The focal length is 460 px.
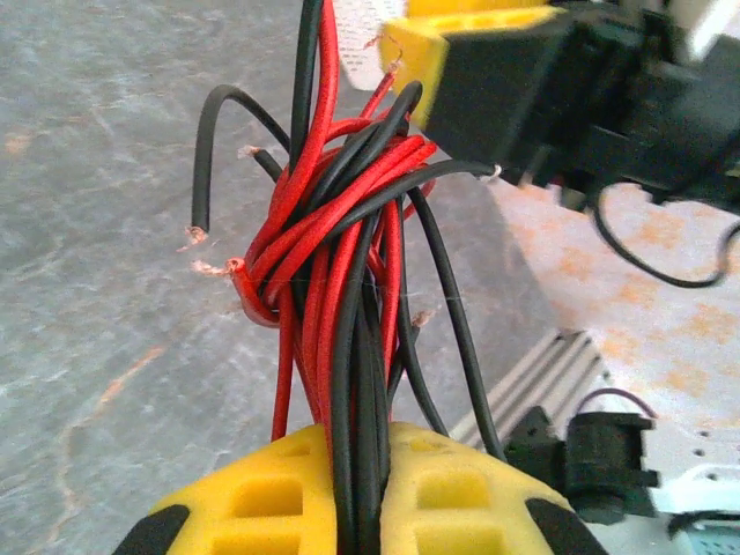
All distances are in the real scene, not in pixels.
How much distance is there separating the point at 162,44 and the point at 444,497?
46.0 cm

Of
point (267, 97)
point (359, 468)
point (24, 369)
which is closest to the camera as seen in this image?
point (359, 468)

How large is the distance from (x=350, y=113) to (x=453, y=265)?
0.220m

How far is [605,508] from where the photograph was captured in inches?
14.64

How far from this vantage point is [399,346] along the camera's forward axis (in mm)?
106

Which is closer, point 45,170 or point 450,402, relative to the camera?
point 45,170

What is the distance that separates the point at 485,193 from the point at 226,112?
15.62 inches

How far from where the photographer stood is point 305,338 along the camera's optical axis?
3.52 inches

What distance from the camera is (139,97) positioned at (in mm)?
374

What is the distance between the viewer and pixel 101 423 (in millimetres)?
279

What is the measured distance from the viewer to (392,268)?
0.316ft

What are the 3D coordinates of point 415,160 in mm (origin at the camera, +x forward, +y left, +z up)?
(100, -11, 26)

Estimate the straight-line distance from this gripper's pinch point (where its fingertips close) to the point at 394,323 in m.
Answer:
0.026

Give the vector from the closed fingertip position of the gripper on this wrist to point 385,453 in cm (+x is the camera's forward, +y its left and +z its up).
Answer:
(-2.1, -0.2, 0.7)

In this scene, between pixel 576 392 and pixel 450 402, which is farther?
pixel 576 392

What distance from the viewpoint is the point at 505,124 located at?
15.7 cm

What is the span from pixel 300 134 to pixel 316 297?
3.5 centimetres

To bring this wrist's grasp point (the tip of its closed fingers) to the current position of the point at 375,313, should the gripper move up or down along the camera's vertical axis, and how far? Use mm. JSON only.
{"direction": "up", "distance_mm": 28}

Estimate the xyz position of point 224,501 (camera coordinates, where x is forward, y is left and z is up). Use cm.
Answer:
(6.5, 2.0, -3.2)

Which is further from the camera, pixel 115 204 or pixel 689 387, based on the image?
pixel 689 387

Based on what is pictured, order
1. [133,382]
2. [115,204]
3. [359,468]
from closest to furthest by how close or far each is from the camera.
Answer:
[359,468], [133,382], [115,204]

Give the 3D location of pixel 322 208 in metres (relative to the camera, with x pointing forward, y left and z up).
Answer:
(0.091, 0.008, 0.014)

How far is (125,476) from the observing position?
0.277 metres

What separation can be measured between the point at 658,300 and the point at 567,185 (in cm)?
57.3

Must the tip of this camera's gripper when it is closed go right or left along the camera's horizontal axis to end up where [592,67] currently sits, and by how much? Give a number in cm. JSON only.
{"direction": "right", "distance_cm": 7.2}

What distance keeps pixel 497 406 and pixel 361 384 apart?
485mm

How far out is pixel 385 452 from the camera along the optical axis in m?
0.073
